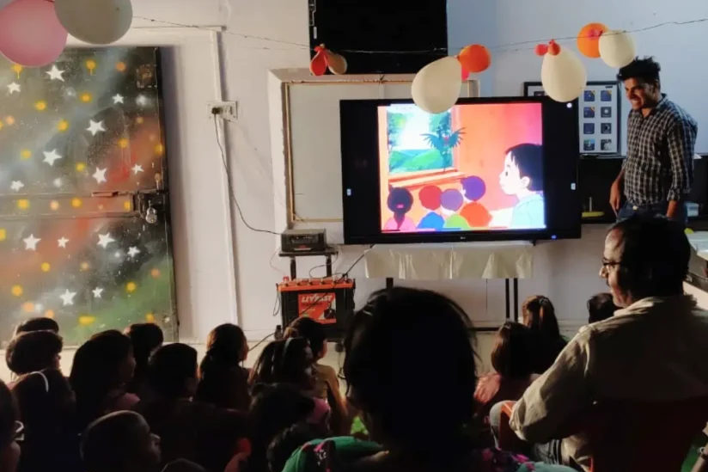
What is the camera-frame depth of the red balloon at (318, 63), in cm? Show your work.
Opposite edges: (322, 49), (316, 76)
True size across the view ≈ 16.2 cm
Apparent size = √((322 − 316)² + (76 − 49)²) = 28 px
Focal length ≈ 690 px
Depth = focal length × true size / apparent size = 690 × 16.2 / 28 = 399.2 cm
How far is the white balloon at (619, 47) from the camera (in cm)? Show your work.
Opposite edges: (617, 30), (617, 69)
True size across the view ≈ 19.1 cm
Apparent size = 69 − 30 = 39 px
Depth = focal length × true size / apparent size = 690 × 19.1 / 39 = 337.9 cm
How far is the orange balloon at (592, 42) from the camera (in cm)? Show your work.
Opposite edges: (595, 22), (585, 56)
True size across the view ≈ 18.3 cm
Apparent size = √((595 − 585)² + (56 − 22)²) = 35 px
Depth = focal length × true size / apparent size = 690 × 18.3 / 35 = 360.8 cm
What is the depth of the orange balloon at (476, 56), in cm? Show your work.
Opposite edges: (457, 58), (491, 58)
True size across the view ≈ 17.7 cm
Apparent size = 491 − 457 = 34 px
Depth = focal length × true size / apparent size = 690 × 17.7 / 34 = 359.2 cm
